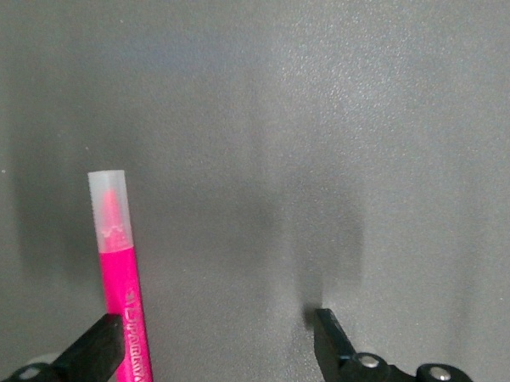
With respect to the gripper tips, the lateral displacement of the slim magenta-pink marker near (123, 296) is 0.042 meters to the left.
